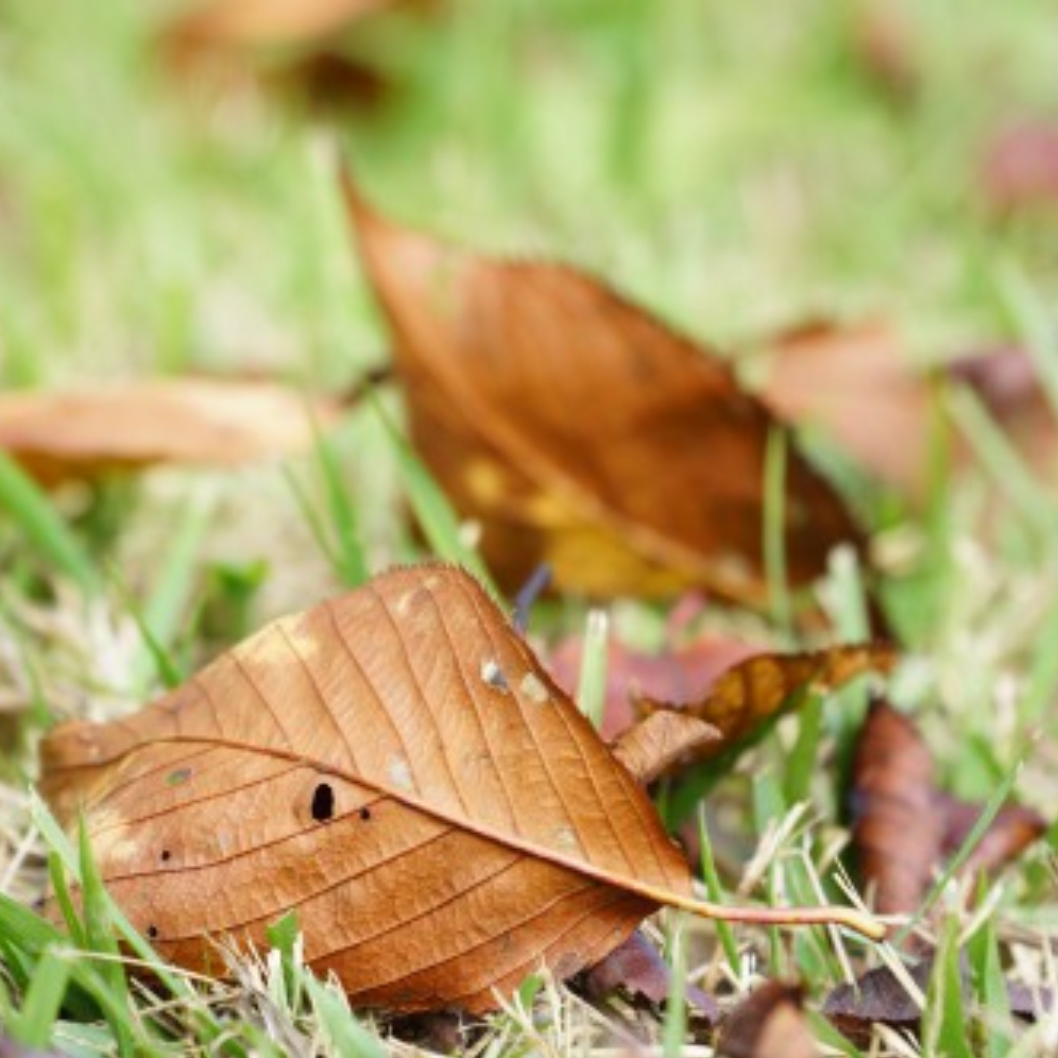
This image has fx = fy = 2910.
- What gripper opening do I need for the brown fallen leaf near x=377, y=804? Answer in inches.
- Something like 1.8 inches.
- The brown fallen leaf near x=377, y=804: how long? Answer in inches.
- Roughly 3.5 inches at its longest.
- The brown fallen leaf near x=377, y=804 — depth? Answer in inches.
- Maybe 12.0 inches.
